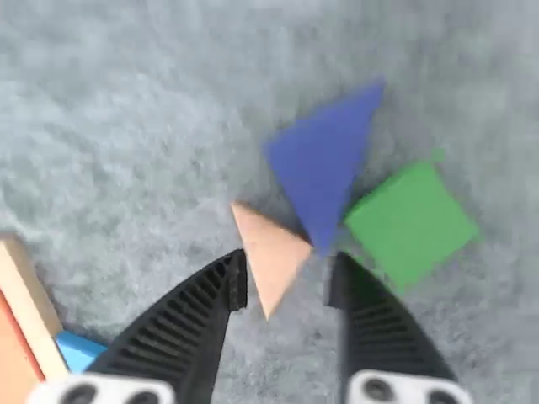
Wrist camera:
What's the grasp width for the green square?
~3.6 centimetres
Could you estimate how far the pale peach triangle near x=271, y=253 is from the camera?
~14.9 centimetres
What's the 3D distance the green square near x=410, y=223 to the dark blue triangle near x=325, y=167?
~3.7 centimetres
